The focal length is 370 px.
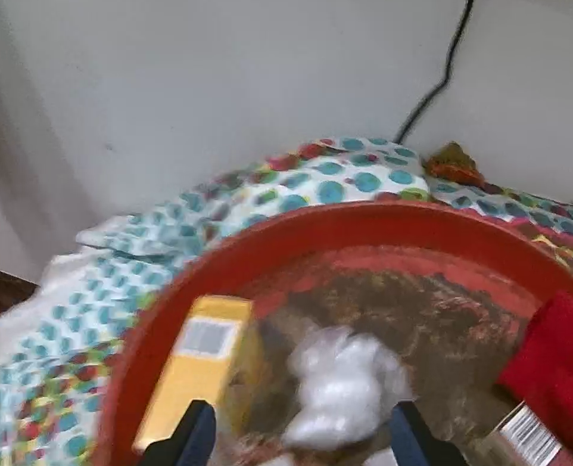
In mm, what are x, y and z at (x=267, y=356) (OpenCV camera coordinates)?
(-12, 74, 212)

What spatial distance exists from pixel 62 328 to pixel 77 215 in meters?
0.37

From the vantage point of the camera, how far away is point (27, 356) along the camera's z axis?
373 millimetres

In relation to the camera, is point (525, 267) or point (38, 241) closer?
point (525, 267)

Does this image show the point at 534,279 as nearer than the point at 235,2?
Yes

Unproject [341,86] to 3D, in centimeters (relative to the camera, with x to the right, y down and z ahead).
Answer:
(5.8, -16.4, 37.9)

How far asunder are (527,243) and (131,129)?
528 mm

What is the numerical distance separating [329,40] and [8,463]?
56.2cm

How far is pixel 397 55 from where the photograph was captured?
33.4cm

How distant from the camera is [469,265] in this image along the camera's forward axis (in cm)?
26.1

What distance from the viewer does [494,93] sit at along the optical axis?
0.32m

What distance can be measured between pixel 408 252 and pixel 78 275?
1.598ft

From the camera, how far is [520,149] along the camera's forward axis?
1.099 feet

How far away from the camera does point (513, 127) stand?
326mm

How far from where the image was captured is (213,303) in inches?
7.13

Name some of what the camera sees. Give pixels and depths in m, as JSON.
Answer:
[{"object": "red tray", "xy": [367, 219], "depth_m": 0.273}]

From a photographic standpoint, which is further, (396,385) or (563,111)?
(563,111)

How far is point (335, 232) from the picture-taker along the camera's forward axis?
274 mm
